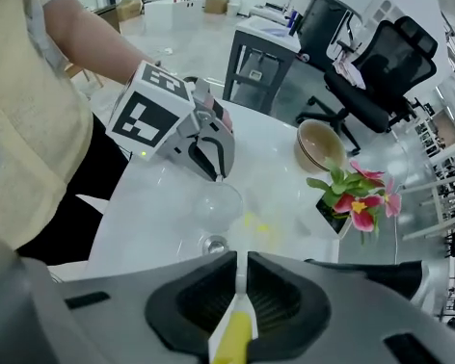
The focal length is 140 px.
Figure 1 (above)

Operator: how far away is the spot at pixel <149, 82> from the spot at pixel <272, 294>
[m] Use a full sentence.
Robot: Measured in 3D, the distance from the spot at pixel <272, 294> to the spot at pixel <149, 82> is 0.188 m.
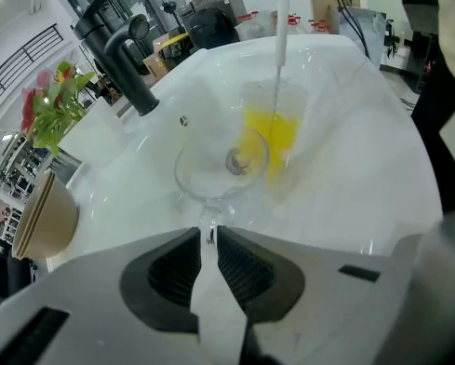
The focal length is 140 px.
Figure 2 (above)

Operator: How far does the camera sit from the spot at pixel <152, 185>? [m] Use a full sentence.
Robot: Looking through the camera, the spot at pixel <152, 185> is about 0.120 m away.
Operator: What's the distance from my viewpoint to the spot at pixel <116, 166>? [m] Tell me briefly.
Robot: The spot at pixel <116, 166> sits 0.146 m from the camera.
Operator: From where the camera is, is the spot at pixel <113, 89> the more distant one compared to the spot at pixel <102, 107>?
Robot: yes
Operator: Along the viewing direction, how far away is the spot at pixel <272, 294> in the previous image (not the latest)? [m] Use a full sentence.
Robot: The camera is separated from the spot at pixel <272, 294> in the previous image (not the latest) by 0.071 m.
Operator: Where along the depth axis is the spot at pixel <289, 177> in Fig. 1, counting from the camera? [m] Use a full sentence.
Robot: The distance between the lens and the spot at pixel <289, 177> in Fig. 1 is 0.268 m.
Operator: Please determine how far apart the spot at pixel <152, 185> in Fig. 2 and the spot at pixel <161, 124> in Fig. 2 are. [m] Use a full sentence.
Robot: A string stretched from the spot at pixel <152, 185> in Fig. 2 to the spot at pixel <161, 124> in Fig. 2 would measure 0.097 m.
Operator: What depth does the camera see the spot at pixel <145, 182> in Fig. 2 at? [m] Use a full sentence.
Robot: The distance from the camera to the spot at pixel <145, 182> in Fig. 2 is 0.122 m.
